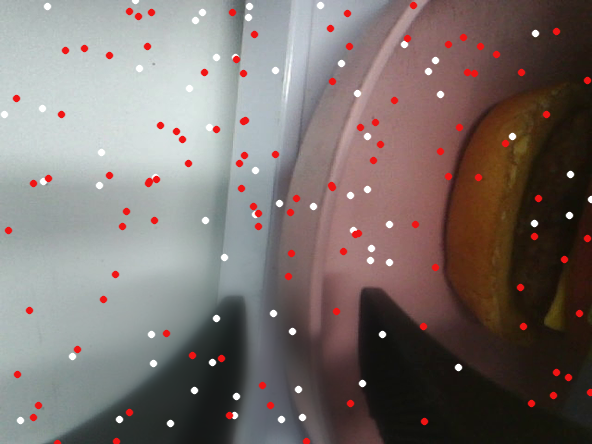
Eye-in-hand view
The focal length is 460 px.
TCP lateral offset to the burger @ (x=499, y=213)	right 7.2 cm
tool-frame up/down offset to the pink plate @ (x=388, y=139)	up 4.1 cm
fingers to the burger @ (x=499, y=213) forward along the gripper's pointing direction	6.4 cm
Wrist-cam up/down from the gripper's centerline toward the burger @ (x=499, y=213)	up
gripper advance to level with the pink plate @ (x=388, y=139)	6.6 cm
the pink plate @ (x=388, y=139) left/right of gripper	right
